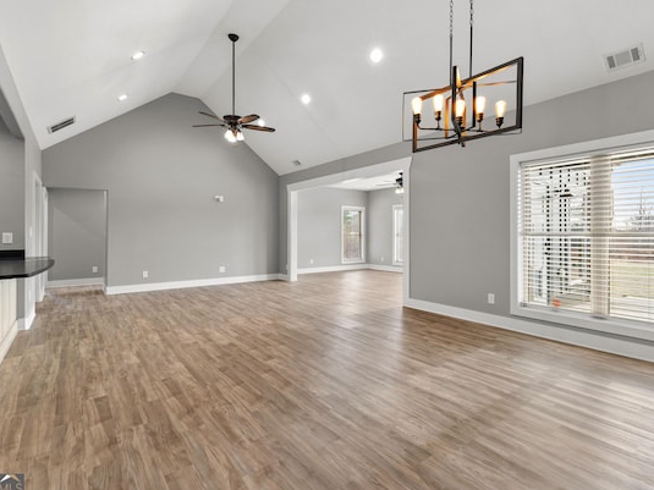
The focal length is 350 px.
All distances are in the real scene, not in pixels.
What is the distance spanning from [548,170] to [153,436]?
466 centimetres

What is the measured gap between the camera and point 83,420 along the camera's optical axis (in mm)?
2373

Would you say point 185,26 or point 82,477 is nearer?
point 82,477

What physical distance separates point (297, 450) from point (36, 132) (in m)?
6.07

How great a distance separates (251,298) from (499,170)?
4.66 meters

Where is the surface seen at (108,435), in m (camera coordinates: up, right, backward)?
(-1.15, -1.32, -2.19)

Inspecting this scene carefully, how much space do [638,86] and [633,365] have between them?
2705 mm

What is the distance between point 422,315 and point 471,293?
2.56 ft

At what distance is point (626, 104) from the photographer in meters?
3.43

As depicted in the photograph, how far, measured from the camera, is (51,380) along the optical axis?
120 inches

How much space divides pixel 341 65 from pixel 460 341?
4007 millimetres

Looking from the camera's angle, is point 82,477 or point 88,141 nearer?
point 82,477

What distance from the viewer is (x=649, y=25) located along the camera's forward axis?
2924 millimetres

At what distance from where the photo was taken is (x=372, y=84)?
5028 millimetres

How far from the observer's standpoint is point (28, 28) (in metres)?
2.91

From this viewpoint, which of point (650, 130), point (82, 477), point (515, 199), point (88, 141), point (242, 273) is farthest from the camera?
point (242, 273)

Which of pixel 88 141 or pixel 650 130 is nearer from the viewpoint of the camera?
pixel 650 130

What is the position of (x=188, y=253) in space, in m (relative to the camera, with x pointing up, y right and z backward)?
(-0.19, -3.07, -7.99)

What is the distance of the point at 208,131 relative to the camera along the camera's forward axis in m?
8.12

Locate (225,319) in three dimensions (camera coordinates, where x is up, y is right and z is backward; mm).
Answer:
(-1062, -1442, -5117)

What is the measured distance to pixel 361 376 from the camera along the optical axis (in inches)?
120

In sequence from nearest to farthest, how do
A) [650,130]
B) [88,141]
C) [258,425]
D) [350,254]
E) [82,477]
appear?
[82,477], [258,425], [650,130], [88,141], [350,254]

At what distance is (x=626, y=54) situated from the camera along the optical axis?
3.22 meters
